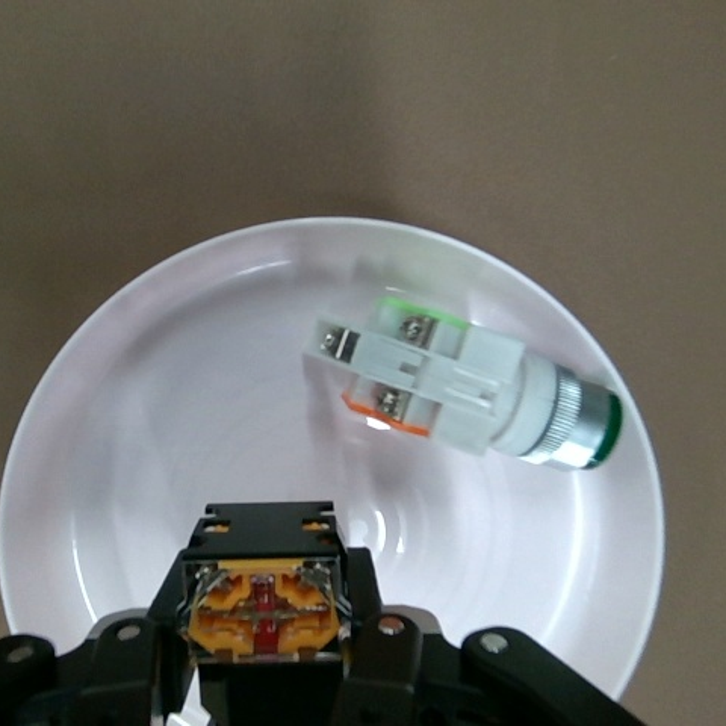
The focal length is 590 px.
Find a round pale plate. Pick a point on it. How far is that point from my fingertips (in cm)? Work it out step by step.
Where the fingertips would meet: pixel (273, 578), depth ≈ 16.4 cm
Round pale plate: pixel (182, 401), depth ≈ 16.9 cm
Forward = object depth - fingertip depth = 16.9 - 16.4 = 0.5 cm
Right of the fingertips ≈ -2.7 cm
Down from the fingertips ≈ -4.9 cm
Straight-line distance = sqrt(forward^2 + right^2 + down^2) = sqrt(0.5^2 + (-2.7)^2 + (-4.9)^2) = 5.6 cm
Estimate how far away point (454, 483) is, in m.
0.174
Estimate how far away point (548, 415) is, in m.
0.143
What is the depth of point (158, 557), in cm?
17.5
